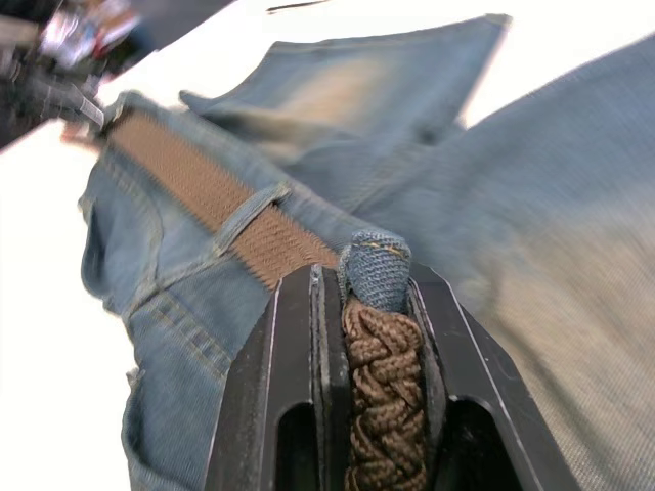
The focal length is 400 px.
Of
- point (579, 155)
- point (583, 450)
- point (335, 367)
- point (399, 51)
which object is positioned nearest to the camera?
point (335, 367)

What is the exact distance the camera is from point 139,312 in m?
0.168

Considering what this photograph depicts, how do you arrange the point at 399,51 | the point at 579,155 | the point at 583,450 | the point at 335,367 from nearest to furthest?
the point at 335,367 < the point at 583,450 < the point at 579,155 < the point at 399,51

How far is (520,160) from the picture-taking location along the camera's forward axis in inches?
6.42

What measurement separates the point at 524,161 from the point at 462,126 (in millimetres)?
74

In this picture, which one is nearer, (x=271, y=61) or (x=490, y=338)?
(x=490, y=338)

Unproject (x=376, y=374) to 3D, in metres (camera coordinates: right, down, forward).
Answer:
(0.007, 0.020, 0.060)

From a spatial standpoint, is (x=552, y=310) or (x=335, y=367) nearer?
(x=335, y=367)

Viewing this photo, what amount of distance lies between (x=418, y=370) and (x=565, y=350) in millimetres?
74

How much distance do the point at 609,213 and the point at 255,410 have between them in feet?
0.454

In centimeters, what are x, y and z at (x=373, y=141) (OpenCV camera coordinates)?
(2.6, -5.7, 23.1)

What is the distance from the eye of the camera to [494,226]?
14.8 cm

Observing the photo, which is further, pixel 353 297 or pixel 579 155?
pixel 579 155

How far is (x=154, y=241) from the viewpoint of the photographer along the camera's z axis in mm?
202

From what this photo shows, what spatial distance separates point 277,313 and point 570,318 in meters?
0.097

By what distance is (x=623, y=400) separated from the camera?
0.099 meters

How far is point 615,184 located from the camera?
0.467ft

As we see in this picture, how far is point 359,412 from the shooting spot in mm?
59

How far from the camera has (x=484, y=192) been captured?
0.159 metres

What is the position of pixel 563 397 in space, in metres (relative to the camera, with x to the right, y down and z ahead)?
(0.062, 0.041, 0.104)

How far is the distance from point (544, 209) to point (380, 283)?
0.327ft

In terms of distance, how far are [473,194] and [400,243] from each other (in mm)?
93

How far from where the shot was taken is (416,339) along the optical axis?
0.064m
